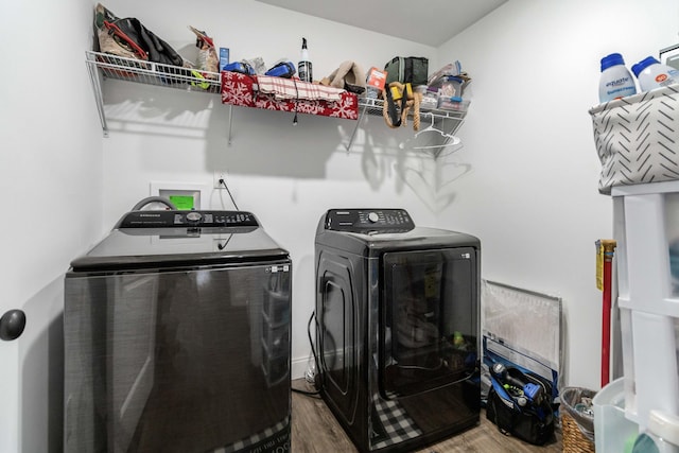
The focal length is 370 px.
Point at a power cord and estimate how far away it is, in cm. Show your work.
Position in the image: (314, 355)
Edges: (308, 395), (314, 311)
Size in the image = sqrt((314 - 308)^2 + (395 - 311)^2) = 84 px
True size ≈ 42.9 cm
Distance from the camera = focal length * true size / size in the image = 370 * 42.9 / 84 = 189.0 cm
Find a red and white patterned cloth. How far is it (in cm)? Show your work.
Position in the image: (288, 96)
Edges: (222, 85), (358, 106)
Size in the image = sqrt((358 - 222)^2 + (106 - 85)^2) = 138 px
True size ≈ 58.2 cm
Distance from the camera = focal length * true size / size in the image = 370 * 58.2 / 138 = 156.0 cm
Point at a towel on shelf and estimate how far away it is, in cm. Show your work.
Position in the image: (297, 89)
Edges: (258, 84), (341, 96)
Size in the image = sqrt((341 - 258)^2 + (96 - 84)^2) = 84 px
True size ≈ 35.4 cm
Distance from the camera = focal length * true size / size in the image = 370 * 35.4 / 84 = 155.9 cm
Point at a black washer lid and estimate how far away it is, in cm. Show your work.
Position in the image: (181, 241)
Edges: (71, 262), (283, 249)
Size in the image = sqrt((283 - 71)^2 + (262 - 249)^2) = 212 px
True size ≈ 63.5 cm
Distance from the camera = focal length * true size / size in the image = 370 * 63.5 / 212 = 110.8 cm
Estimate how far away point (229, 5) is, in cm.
171.7
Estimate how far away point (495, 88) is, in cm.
182.5
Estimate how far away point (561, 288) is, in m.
1.555
